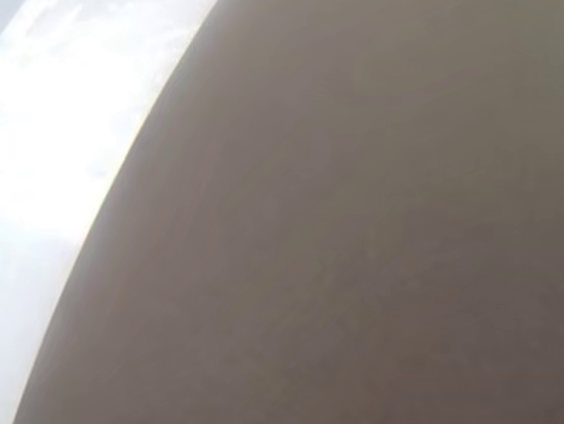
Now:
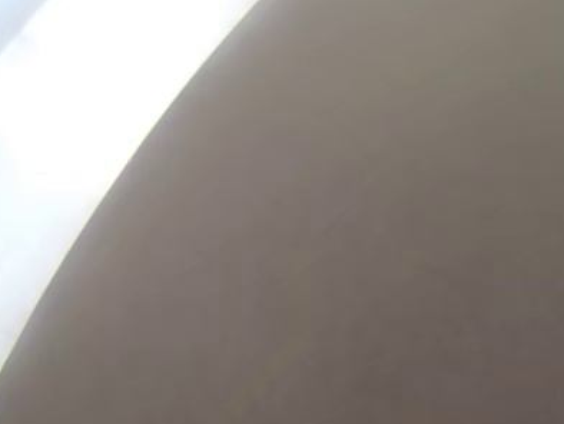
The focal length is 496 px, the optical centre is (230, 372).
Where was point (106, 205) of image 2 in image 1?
[82, 261]
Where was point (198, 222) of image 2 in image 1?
[183, 269]
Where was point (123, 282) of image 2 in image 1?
[115, 343]
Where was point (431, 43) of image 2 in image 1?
[394, 40]
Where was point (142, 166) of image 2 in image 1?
[113, 215]
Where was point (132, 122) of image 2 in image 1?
[93, 166]
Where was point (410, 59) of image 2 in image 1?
[375, 61]
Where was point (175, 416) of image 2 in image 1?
out of view
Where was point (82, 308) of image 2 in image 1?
[76, 375]
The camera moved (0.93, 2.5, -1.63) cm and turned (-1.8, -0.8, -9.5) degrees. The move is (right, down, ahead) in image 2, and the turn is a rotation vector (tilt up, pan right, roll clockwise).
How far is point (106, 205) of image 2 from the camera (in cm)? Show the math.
In image 1: (82, 261)
Lens distortion: too large to triangulate
Depth ≈ 44.1 cm
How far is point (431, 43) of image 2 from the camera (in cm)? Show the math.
In image 1: (394, 40)
Lens distortion: too large to triangulate
Depth ≈ 30.4 cm
